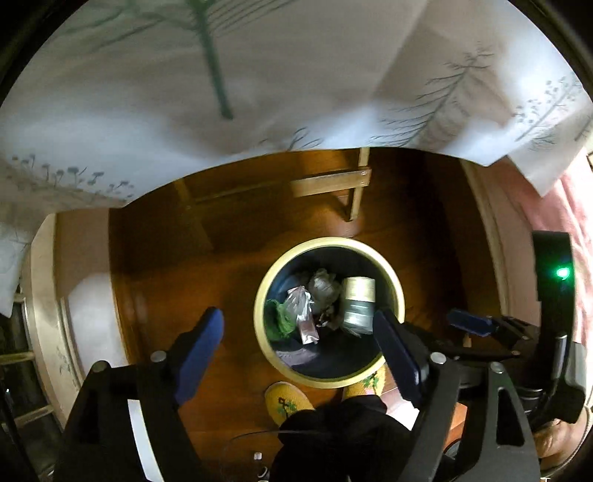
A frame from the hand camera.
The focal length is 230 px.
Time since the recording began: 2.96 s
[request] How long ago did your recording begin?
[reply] Your recording began 2.96 s ago.
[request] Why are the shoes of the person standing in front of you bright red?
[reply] The person's shoes are not red; they are yellow.
[request] Need the farther of the spot at pixel (x=471, y=140) and the white leaf-print tablecloth located at (x=259, y=73) from the camera.
[reply] spot at pixel (x=471, y=140)
[request] Which one is more in the foreground, the spot located at (x=358, y=301) or the spot at pixel (x=384, y=318)?
[reply] spot at pixel (x=384, y=318)
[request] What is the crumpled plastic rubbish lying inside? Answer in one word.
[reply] Bin
[request] Going by depth from the camera, is the spot at pixel (x=170, y=139) the nearer one relative to the spot at pixel (x=160, y=246)?
[reply] Yes
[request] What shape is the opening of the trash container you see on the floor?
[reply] The opening of the trash container is round.
